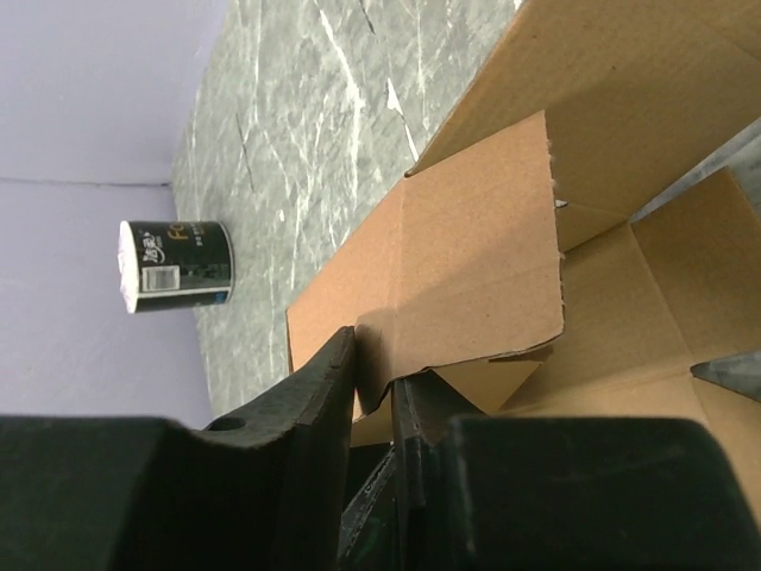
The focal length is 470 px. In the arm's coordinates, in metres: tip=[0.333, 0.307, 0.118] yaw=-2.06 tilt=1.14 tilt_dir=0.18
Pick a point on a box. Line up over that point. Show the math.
Box: at (601, 98)
Going straight down, the gripper lands at: (561, 314)
Error right in the image ≈ 0.059 m
Error up in the image ≈ 0.066 m
Image right, in the arm's axes = (cos(yaw), sin(yaw)) = (cos(-2.06), sin(-2.06)) = (-0.470, -0.883)
Image up, in the arm's axes = (-sin(yaw), cos(yaw)) = (0.883, -0.470)
Move = error right * image right + error up * image up = 0.059 * (-0.470, -0.883) + 0.066 * (0.883, -0.470) = (0.031, -0.083) m
Target = tip + move = (0.333, 0.307) + (0.031, -0.083) = (0.364, 0.224) m
Length of the move = sqrt(0.031^2 + (-0.083)^2) = 0.089 m
Lined up to begin with (within 0.02 m)? 0.089 >= 0.02, so no
